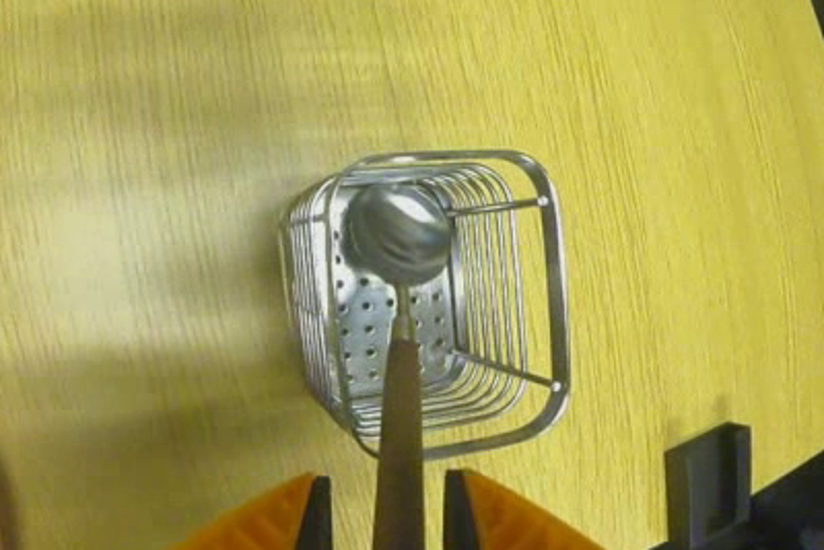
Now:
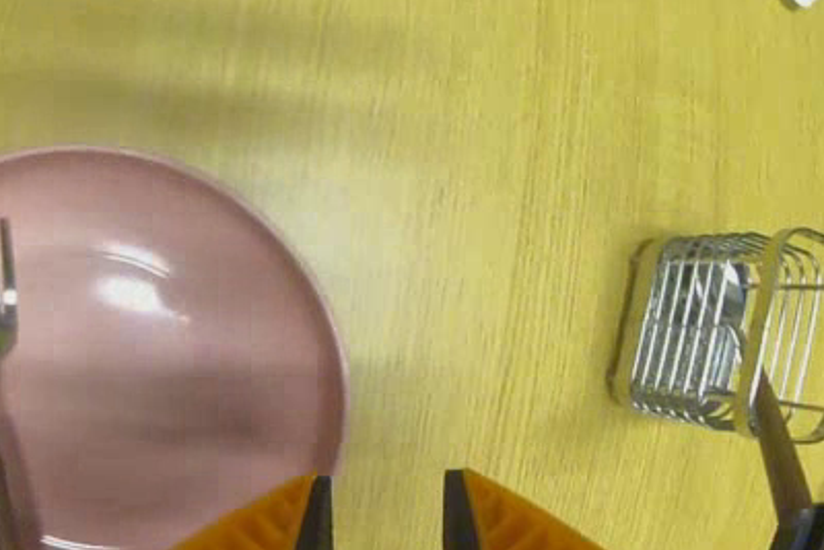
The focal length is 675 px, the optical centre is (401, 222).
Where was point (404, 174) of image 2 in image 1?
out of view
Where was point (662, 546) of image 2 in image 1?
hidden
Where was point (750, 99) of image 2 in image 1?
out of view
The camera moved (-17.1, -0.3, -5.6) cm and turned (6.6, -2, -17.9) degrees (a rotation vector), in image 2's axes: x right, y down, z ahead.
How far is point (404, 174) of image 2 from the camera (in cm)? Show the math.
In image 1: out of view, so can't triangulate
Estimated depth: about 31.4 cm
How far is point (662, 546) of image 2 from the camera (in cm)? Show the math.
In image 1: hidden, so can't triangulate
Estimated depth: about 35.2 cm
